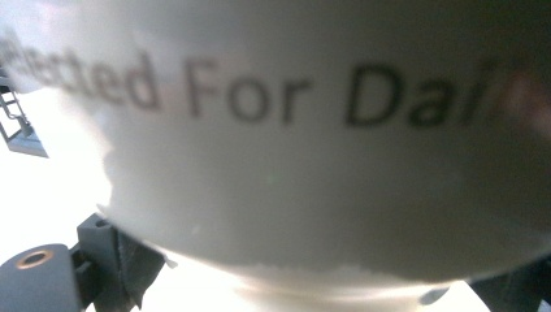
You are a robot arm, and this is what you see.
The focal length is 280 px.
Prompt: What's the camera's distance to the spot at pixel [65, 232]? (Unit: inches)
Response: The spot at pixel [65, 232] sits about 10.6 inches away.

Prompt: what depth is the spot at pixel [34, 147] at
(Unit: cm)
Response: The camera is 37.4 centimetres from the spot at pixel [34, 147].

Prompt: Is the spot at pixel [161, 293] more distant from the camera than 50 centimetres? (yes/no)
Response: No

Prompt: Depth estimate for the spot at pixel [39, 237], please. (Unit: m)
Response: That's 0.264 metres.

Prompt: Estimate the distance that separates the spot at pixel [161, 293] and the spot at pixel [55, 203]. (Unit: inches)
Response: 7.3 inches

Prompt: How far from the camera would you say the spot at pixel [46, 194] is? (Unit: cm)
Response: 31.8 centimetres or so.

